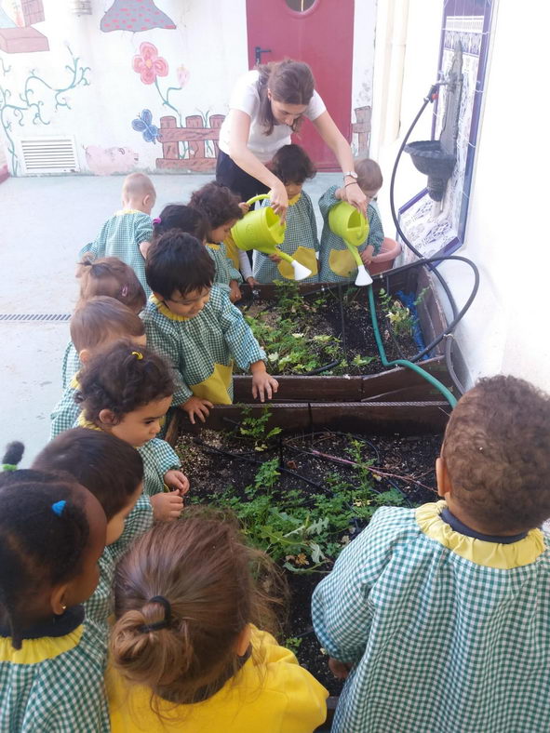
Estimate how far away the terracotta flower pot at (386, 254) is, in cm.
352.9
